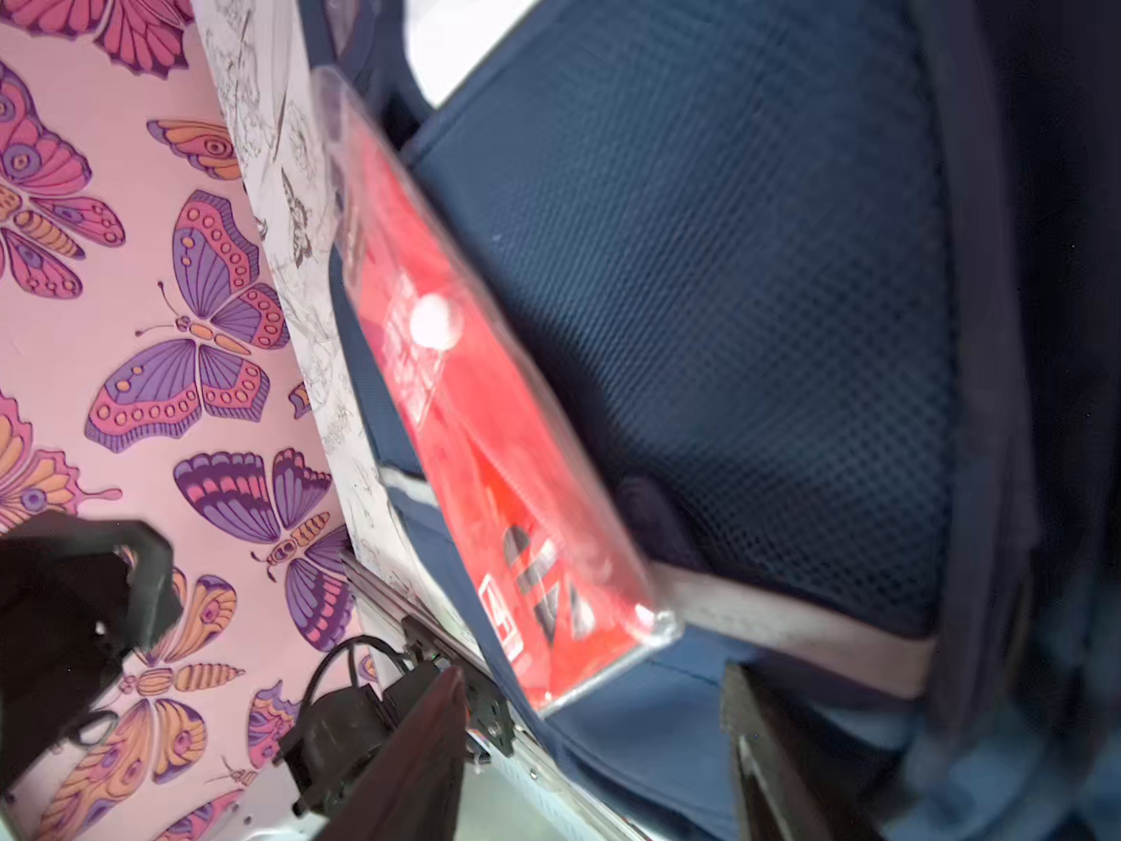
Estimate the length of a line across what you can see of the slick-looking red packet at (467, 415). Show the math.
Physical size ≈ 15.4 cm
Endpoints: (343, 193), (612, 674)
Apparent size = √((612 − 343)² + (674 − 193)²) = 551 px
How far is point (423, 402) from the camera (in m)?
0.149
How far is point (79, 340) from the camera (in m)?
0.519
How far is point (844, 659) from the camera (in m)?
0.073
